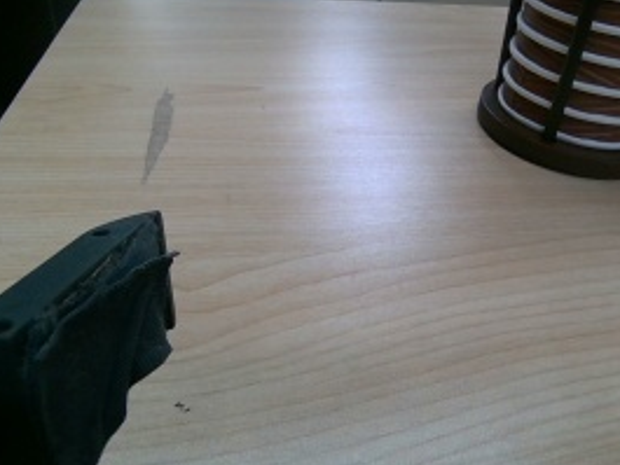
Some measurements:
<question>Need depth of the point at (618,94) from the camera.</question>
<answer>22.1 cm.</answer>
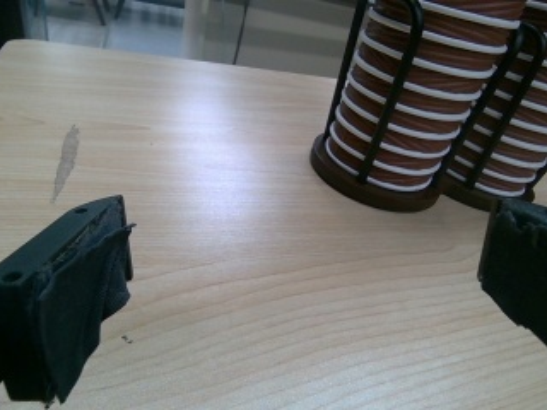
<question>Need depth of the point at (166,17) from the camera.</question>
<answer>348.2 cm.</answer>
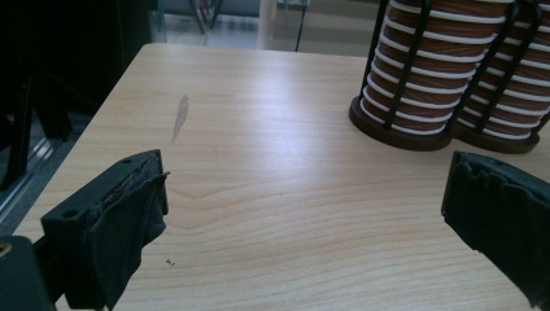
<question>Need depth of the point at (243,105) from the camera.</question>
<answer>30.2 cm.</answer>
